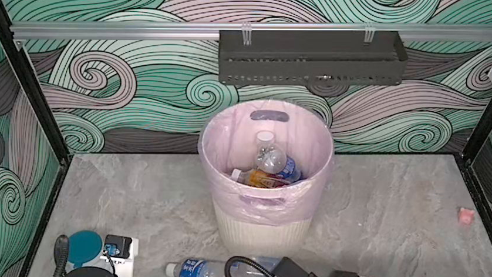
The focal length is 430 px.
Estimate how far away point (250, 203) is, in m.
0.781
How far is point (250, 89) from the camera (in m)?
1.111
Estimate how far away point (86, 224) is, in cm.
109.8
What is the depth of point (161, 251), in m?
1.034
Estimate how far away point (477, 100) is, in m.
1.137
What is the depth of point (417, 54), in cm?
103.4
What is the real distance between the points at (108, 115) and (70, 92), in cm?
11.3
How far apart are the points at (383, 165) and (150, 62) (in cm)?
69.4
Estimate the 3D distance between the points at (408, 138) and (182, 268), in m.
0.753
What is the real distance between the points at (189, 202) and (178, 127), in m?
0.245
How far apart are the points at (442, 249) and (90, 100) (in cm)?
97.5
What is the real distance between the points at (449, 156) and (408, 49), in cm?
37.7
